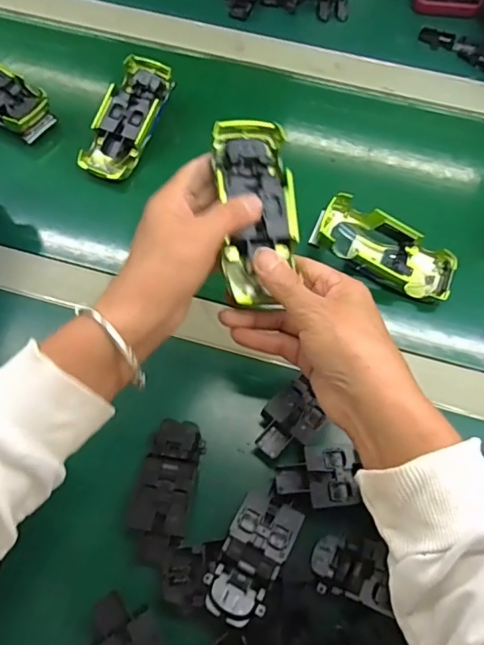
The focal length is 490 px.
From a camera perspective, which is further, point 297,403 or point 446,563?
point 297,403

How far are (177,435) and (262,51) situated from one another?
1.504 feet

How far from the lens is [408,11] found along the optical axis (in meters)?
0.604

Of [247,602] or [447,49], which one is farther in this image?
[447,49]

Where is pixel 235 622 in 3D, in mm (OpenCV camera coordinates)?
(-4, 197, 320)

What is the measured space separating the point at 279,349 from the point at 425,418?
0.118m

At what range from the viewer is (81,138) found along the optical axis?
1.902 feet

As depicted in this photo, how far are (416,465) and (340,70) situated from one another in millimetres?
485

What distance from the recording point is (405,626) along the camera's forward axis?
265 mm

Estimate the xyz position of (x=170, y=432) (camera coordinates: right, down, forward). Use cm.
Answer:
(-5.5, 8.5, 37.6)

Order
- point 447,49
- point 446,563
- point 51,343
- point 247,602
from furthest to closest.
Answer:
point 447,49 → point 247,602 → point 51,343 → point 446,563

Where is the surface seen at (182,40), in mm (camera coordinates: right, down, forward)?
(-72, -341, 591)

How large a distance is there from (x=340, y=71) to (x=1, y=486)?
0.544 meters

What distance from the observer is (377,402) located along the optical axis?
266 millimetres

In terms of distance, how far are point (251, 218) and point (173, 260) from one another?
0.224 feet

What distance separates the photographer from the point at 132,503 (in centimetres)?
36.5

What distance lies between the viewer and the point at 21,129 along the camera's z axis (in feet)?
1.640

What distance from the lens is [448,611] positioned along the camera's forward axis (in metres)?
0.238

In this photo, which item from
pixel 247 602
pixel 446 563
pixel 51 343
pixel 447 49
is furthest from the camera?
pixel 447 49

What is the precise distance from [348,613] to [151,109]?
0.476 meters

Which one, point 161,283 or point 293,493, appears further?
point 293,493

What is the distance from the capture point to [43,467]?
0.942 ft

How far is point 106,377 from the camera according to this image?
11.76 inches
